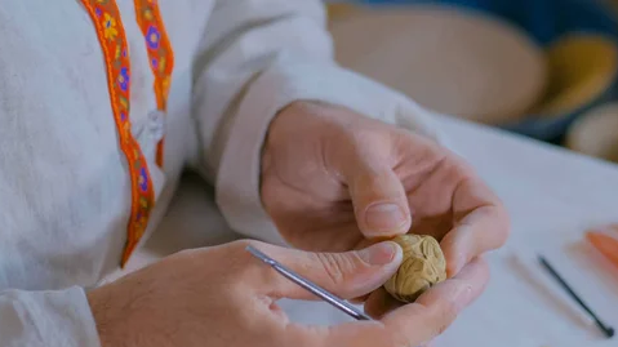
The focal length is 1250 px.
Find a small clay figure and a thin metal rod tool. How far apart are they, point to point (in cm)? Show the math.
Small clay figure: at (417, 267), depth ≈ 60.9 cm
Thin metal rod tool: at (363, 315), depth ≈ 58.4 cm
Difference across the image ≈ 3.4 cm
Depth difference = 60.9 - 58.4 = 2.5 cm
Distance = sqrt(difference across the image^2 + depth difference^2) = sqrt(3.4^2 + 2.5^2) = 4.2 cm
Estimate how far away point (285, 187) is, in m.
0.71
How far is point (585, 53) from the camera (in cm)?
129.3
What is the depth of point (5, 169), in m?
0.59
